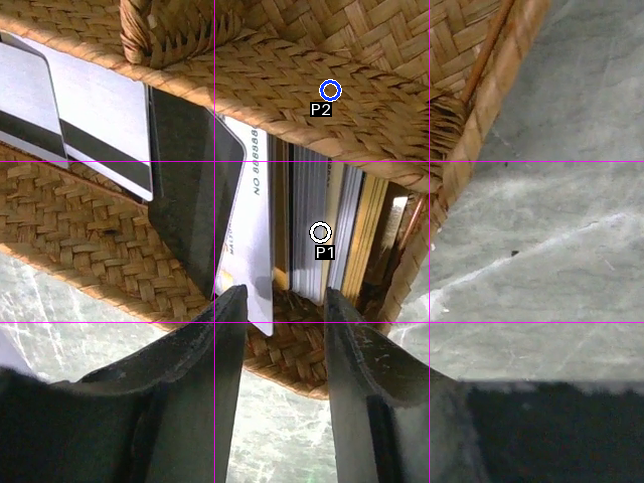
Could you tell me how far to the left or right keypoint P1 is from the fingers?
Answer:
right 0.012m
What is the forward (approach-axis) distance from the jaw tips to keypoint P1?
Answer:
0.024m
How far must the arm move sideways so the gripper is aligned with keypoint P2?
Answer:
right 0.014m
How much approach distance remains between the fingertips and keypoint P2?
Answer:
0.036m
